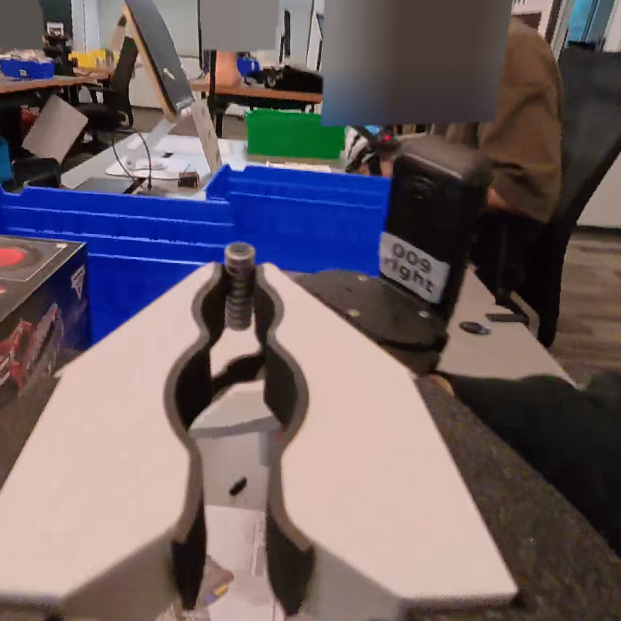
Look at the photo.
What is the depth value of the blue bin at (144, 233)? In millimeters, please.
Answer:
664mm
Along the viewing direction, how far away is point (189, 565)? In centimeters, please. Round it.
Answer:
7cm
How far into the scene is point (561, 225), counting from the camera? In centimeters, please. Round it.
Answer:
130cm
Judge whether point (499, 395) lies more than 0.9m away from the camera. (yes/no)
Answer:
no
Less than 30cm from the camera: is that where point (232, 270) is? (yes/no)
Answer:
yes
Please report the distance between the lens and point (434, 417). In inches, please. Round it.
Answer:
4in
